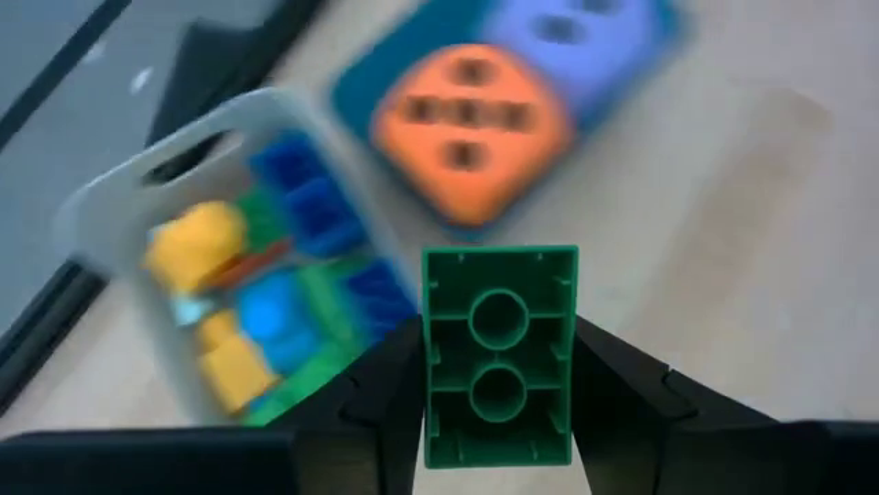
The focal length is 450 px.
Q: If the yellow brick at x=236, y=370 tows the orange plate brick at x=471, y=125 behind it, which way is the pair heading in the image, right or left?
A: left
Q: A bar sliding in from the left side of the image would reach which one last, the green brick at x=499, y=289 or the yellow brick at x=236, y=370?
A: the green brick
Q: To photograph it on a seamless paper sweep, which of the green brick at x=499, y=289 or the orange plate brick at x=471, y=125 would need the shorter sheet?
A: the green brick
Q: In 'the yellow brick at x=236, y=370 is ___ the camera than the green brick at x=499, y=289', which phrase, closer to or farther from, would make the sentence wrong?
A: closer to
